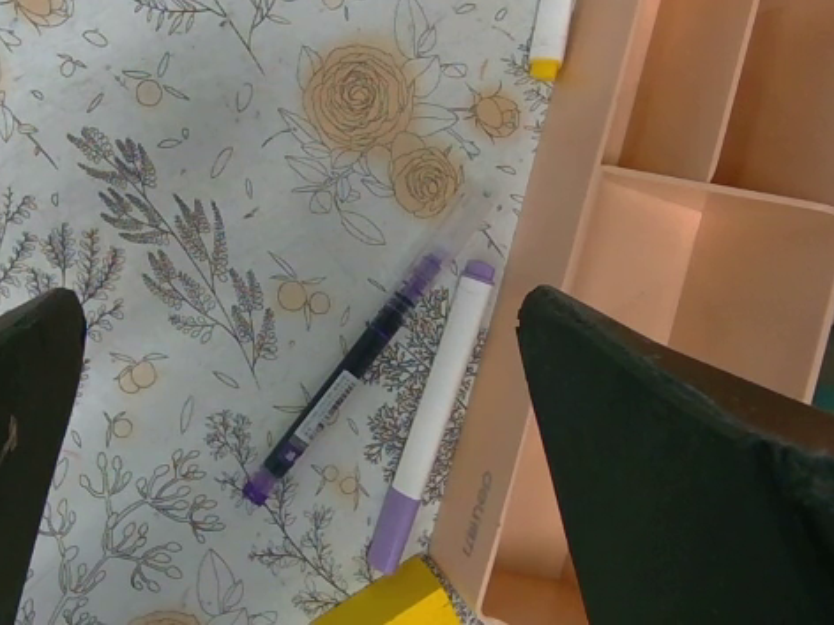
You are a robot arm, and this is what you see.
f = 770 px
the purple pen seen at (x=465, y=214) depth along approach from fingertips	4 inches
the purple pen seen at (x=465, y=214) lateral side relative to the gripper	right
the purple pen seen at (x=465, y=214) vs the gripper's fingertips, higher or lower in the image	higher
